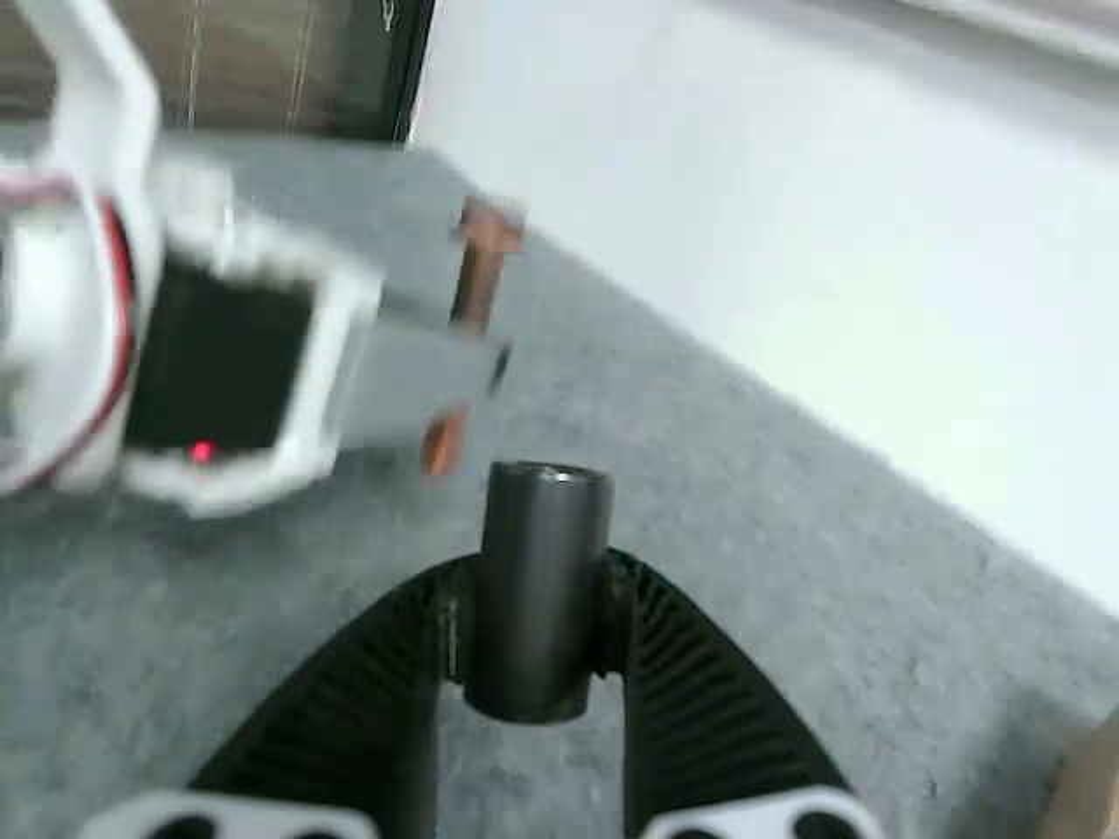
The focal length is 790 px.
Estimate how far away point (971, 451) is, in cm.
45.0
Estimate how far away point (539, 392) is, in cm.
42.1
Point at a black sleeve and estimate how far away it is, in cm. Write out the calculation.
Position in the image: (534, 577)
Edge pixels: (517, 722), (547, 463)
Size in pixels = √((547 − 517)² + (722 − 463)²) = 261 px
Physical size ≈ 3.8 cm
Depth = focal length × physical size ÷ size in pixels = 790 × 3.8 ÷ 261 = 11.5 cm
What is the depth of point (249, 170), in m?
0.55
